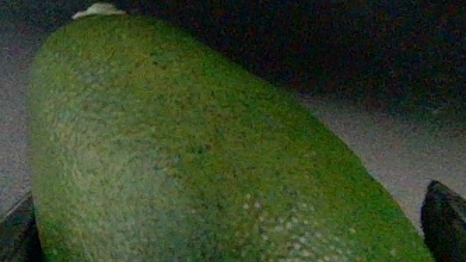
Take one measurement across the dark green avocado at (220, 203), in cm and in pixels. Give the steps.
Real size ≈ 5.2 cm
Endpoints: (34, 203), (396, 203)
Apparent size = 396 - 34 = 362 px
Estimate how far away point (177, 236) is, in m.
0.067
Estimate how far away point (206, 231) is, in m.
0.066
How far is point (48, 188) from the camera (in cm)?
8.0
